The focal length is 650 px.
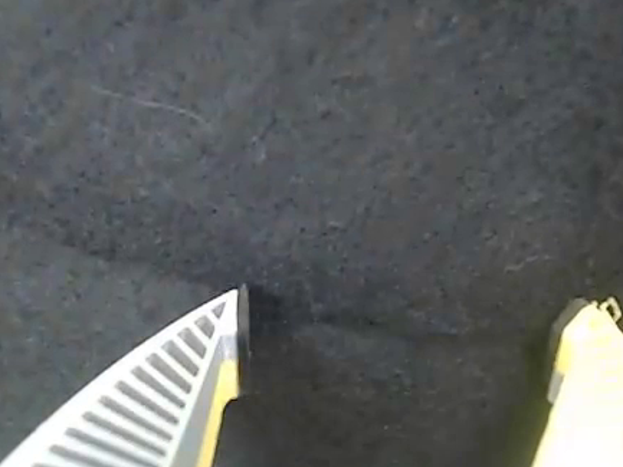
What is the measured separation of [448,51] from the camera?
12.7 cm

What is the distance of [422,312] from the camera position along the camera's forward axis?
0.13 m

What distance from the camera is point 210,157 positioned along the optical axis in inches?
5.29

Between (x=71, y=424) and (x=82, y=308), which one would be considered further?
(x=82, y=308)

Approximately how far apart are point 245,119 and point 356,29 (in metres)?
0.03

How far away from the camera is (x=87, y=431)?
3.58 inches

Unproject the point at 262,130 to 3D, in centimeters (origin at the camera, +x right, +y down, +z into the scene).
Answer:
(-1.0, -2.1, 13.3)

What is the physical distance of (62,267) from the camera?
0.469 ft

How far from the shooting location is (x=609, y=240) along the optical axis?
0.13 metres

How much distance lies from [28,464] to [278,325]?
0.199ft

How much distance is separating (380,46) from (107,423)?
0.277 feet

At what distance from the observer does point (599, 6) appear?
0.12 m

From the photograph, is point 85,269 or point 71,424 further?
point 85,269

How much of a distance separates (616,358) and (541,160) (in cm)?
4.0

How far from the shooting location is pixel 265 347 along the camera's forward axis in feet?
0.45

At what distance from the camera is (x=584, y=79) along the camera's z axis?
124mm

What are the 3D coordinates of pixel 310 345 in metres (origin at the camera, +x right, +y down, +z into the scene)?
(0.000, 0.023, 0.136)

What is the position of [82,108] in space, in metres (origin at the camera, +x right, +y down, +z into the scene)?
(-0.049, -0.027, 0.137)

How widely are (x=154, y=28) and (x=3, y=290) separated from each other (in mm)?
66

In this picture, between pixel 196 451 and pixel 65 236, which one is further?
pixel 65 236
